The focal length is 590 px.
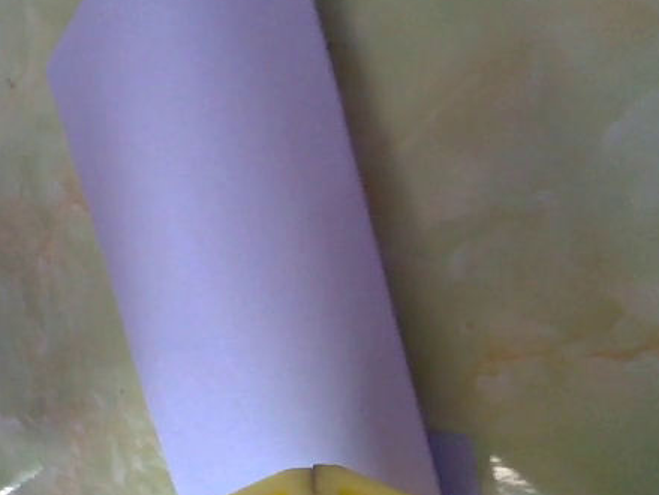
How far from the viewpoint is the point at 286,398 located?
0.401ft

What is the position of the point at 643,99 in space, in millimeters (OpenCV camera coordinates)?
(38, -18, 73)

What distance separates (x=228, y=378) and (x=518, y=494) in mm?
68

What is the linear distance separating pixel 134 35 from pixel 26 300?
116mm

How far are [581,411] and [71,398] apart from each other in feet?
0.56

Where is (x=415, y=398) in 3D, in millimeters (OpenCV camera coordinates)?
(15, 27, 103)

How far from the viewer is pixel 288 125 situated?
0.11 m

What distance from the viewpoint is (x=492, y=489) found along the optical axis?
0.10 metres

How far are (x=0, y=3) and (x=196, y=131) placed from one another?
93 mm

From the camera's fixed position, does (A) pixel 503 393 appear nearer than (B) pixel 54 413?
Yes

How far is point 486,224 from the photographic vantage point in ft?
0.29

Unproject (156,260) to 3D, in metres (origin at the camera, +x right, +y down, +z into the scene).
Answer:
(-0.043, 0.003, 0.143)

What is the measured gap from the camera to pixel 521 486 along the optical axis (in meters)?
0.09

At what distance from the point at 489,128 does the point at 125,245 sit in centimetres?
10.3

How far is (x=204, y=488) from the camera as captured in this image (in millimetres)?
152

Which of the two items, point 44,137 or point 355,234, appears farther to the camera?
point 44,137

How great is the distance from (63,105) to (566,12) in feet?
0.43

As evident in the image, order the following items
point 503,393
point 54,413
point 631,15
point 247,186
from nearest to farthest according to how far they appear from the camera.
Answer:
point 631,15 → point 503,393 → point 247,186 → point 54,413

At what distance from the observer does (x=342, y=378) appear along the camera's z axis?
111 mm

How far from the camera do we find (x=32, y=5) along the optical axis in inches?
6.13

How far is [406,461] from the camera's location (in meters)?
0.10

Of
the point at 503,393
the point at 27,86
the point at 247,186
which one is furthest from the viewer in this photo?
the point at 27,86

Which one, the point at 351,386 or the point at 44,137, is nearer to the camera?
the point at 351,386
